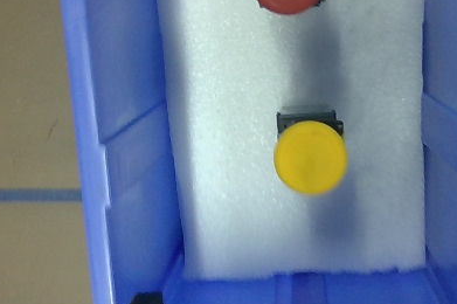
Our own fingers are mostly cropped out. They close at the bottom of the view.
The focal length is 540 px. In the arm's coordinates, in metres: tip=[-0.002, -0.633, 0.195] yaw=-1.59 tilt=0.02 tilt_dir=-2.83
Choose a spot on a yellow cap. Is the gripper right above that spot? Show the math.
Yellow cap: pixel (310, 150)
Spot straight below the gripper: (307, 187)
Error right in the picture ≈ 0.002 m
Error up in the picture ≈ 0.020 m
Picture right, in the arm's axes = (cos(yaw), sin(yaw)) = (cos(-1.59), sin(-1.59)) = (-0.019, -1.000)
Picture up, in the arm's axes = (-sin(yaw), cos(yaw)) = (1.000, -0.019)
Move = error right * picture right + error up * picture up = 0.002 * (-0.019, -1.000) + 0.020 * (1.000, -0.019) = (0.020, -0.002) m
Target = tip + move = (-0.002, -0.633) + (0.020, -0.002) = (0.018, -0.635) m
Length of the move = sqrt(0.020^2 + (-0.002)^2) = 0.02010 m
Lined up (within 0.02 m)? 0.02010 >= 0.02, so no
